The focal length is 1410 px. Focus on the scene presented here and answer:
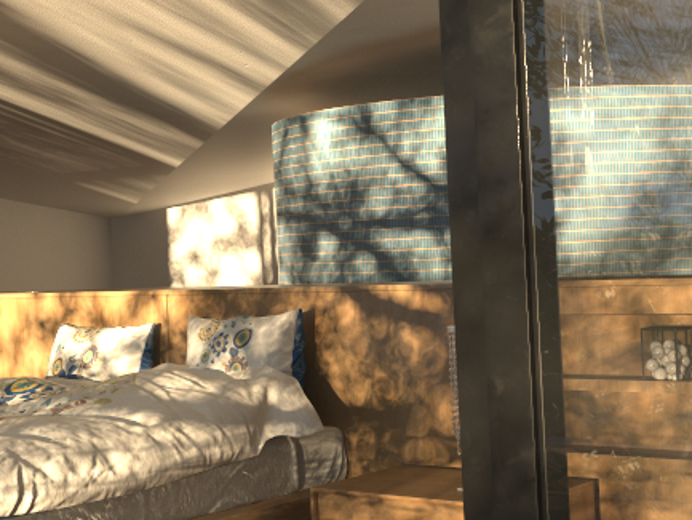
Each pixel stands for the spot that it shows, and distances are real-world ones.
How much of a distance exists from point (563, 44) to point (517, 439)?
14.2 inches

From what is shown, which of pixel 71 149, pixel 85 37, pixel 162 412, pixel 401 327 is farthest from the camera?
pixel 71 149

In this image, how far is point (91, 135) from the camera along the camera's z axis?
811 cm

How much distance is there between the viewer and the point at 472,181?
1.38 m

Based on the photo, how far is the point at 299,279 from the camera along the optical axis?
21.5ft

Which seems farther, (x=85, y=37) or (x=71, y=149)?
(x=71, y=149)

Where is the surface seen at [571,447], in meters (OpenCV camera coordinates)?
(0.20, 0.17, 1.26)

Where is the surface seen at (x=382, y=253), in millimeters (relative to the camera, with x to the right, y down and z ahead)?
(158, -29, 6076)

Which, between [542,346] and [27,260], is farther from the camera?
[27,260]

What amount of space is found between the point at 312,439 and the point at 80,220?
6.74 meters

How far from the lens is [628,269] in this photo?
4.00 feet

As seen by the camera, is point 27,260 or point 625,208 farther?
point 27,260

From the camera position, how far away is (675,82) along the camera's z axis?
1.18m

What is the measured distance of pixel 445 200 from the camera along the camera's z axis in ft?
19.4

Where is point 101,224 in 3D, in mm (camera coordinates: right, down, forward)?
(-1995, -290, 11568)

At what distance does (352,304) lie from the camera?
515 cm

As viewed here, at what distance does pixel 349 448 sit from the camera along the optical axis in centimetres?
519

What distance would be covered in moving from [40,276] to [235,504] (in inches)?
264

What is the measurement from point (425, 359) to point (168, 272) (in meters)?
6.51

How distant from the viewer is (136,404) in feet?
15.4

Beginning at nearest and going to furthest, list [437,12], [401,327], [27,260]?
[401,327] < [437,12] < [27,260]

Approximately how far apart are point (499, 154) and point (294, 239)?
5.30 meters

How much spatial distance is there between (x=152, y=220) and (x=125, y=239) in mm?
360
